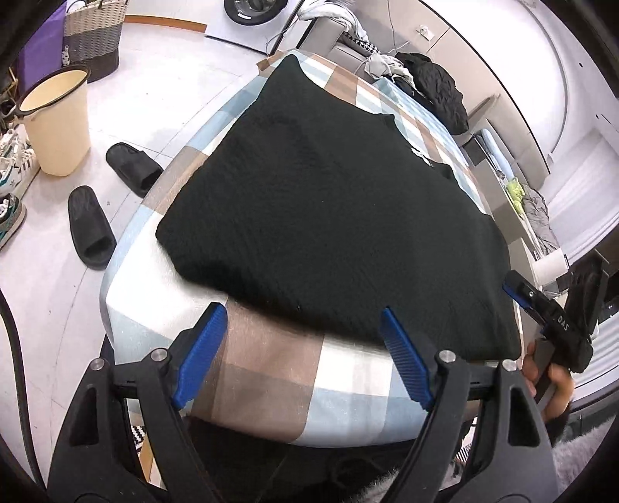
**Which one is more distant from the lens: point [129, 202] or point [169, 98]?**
point [169, 98]

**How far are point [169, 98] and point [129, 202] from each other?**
65.3 centimeters

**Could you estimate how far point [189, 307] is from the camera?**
12.3 centimeters

